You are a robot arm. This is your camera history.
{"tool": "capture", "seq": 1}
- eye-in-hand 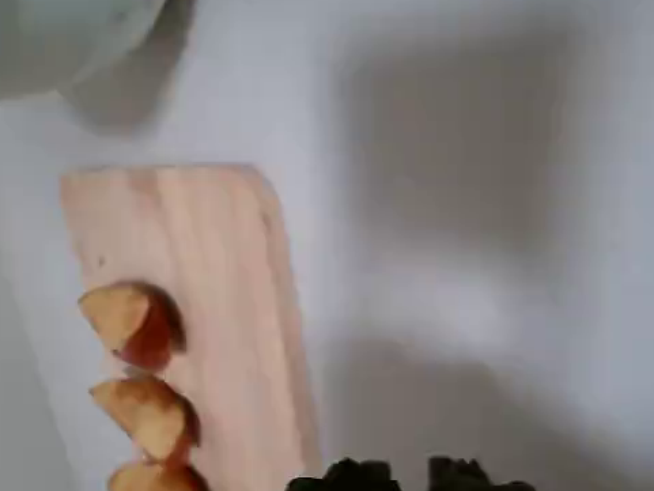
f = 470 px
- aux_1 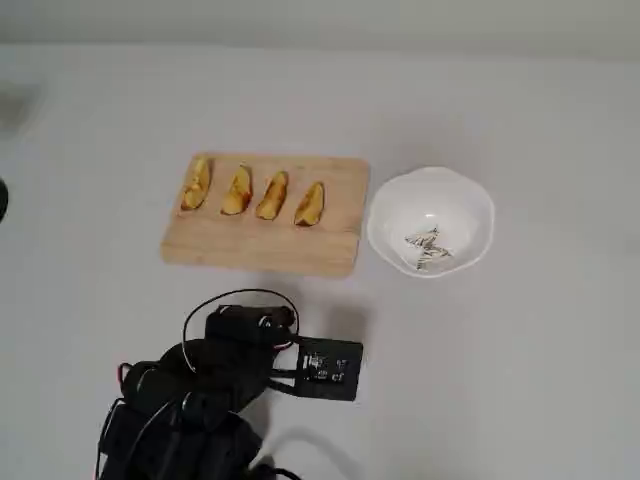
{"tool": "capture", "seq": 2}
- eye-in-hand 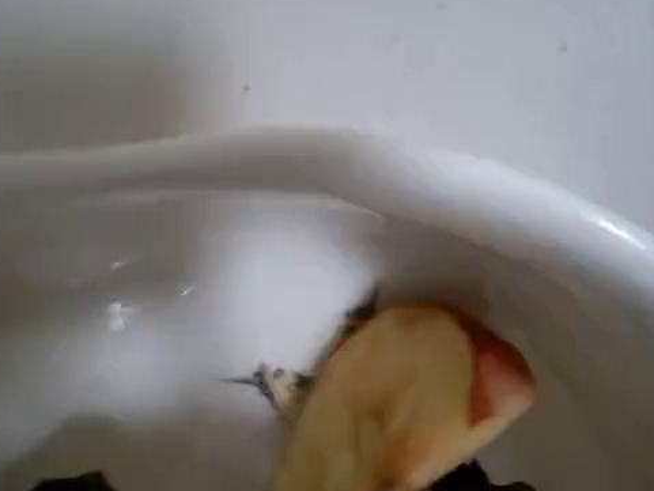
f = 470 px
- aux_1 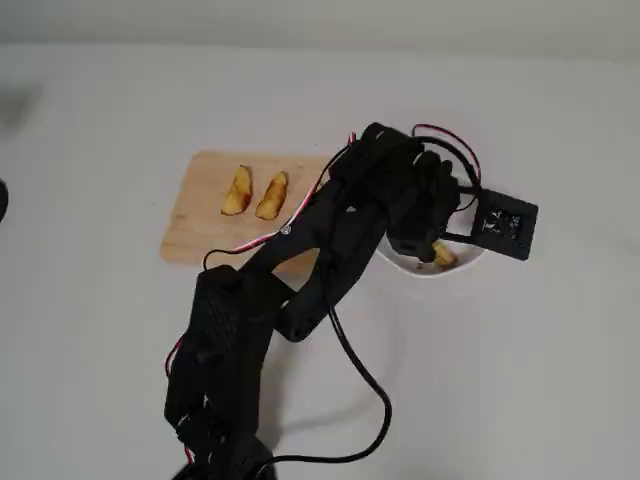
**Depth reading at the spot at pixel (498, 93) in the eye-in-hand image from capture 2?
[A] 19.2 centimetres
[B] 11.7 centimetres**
B

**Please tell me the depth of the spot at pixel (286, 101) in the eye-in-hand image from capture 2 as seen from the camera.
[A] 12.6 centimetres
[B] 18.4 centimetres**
A

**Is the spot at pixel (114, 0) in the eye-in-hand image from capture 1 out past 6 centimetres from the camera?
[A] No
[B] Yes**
B

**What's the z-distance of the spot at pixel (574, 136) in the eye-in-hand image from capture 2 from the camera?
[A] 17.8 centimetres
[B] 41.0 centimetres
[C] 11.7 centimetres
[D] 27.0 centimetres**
C

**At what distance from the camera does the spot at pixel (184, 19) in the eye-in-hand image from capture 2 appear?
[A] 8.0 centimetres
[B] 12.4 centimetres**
B

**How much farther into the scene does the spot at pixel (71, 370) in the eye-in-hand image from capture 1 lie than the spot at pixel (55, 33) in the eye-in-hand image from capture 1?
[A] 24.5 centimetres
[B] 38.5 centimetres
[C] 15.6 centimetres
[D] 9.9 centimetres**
C

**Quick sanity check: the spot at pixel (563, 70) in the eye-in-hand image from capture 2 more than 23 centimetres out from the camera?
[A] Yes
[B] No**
B

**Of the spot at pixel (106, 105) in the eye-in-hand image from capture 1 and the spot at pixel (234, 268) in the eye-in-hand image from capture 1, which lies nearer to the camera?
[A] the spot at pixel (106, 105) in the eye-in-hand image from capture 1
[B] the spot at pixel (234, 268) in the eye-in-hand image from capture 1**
B

